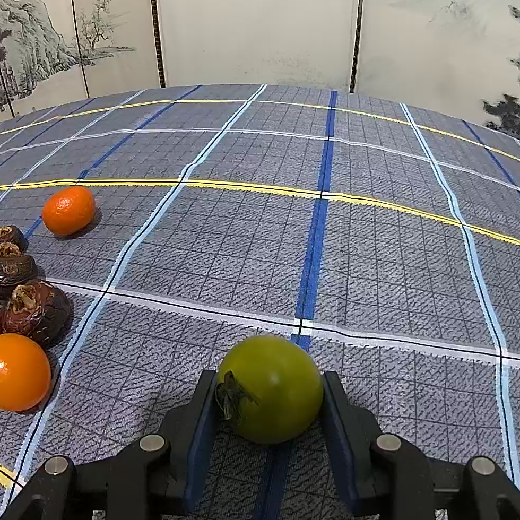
### Is the breadth of the tomato at (269, 392) smaller than 8 cm?
yes

### how far away is the tomato at (269, 392) from the camera in this shot
~9.5 cm

### How far does the orange fruit at (12, 368) lie from the point of view of this shot?
~10.1 cm

